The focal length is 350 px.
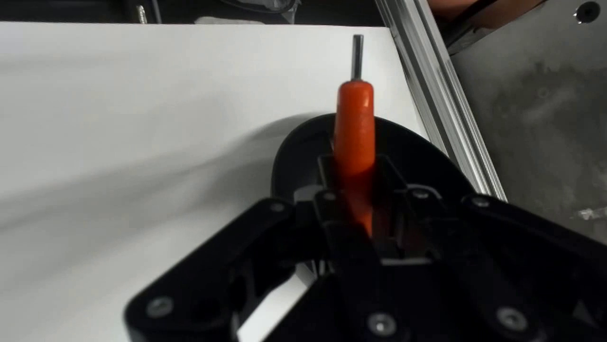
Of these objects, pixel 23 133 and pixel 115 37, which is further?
pixel 115 37

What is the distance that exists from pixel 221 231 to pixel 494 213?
90 millimetres

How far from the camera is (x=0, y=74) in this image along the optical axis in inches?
9.12

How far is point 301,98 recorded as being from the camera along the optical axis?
0.33 m

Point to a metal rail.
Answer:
[455,105]

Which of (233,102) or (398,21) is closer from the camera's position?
(233,102)

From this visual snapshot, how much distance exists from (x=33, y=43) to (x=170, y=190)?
0.14m

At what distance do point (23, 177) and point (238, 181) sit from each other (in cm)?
13.9

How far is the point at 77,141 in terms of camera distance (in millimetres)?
241

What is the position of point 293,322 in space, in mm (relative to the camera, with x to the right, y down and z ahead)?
(-3, 33, 77)

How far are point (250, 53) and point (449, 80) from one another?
263mm

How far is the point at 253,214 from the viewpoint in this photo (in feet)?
0.38

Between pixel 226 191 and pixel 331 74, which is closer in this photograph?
pixel 226 191

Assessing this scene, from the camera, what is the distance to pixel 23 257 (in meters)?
0.21

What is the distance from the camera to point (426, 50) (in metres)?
0.42

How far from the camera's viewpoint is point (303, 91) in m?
0.33

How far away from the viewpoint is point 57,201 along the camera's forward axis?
22.7 centimetres

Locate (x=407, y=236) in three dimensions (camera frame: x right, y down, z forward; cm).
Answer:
(3.4, 2.1, 11.6)
